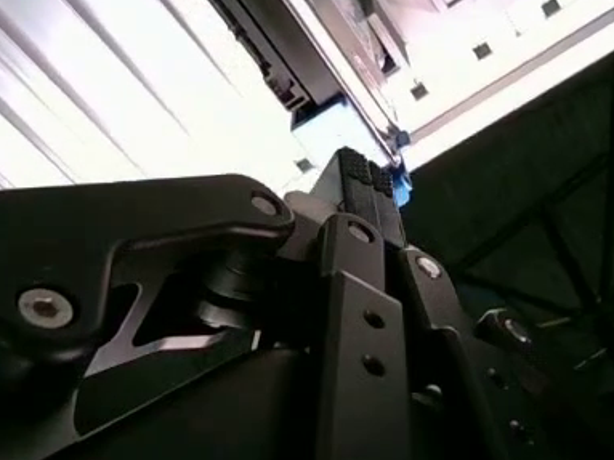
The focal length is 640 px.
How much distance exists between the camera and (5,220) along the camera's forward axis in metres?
0.081

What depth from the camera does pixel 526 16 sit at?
0.332 m

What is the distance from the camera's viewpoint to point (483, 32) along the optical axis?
0.337 metres

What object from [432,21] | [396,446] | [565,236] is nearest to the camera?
[396,446]

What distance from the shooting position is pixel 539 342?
0.121 metres

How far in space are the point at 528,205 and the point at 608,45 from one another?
1054mm

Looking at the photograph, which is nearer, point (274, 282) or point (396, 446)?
point (396, 446)

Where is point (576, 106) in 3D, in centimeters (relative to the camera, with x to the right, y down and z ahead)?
(52.6, -24.1, 122.9)

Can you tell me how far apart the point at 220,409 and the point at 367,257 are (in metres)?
0.050

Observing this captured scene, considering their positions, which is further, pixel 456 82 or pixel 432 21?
pixel 456 82

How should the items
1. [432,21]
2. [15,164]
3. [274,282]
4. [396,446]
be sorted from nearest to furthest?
1. [396,446]
2. [274,282]
3. [432,21]
4. [15,164]

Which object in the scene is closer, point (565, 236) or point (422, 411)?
point (422, 411)

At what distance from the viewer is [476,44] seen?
34.1 centimetres

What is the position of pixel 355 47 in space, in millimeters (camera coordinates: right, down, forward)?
(17, -63, 219)

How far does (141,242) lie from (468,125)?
30.4cm

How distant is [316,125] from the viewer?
196 millimetres

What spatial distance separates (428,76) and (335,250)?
0.859 feet

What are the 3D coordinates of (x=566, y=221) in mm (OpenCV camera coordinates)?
(566, -17, 1371)

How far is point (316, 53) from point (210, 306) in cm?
10.4

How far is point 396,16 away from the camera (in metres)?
0.325

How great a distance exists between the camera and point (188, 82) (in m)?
0.357

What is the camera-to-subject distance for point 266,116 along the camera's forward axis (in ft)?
1.205

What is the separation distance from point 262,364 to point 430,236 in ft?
4.421
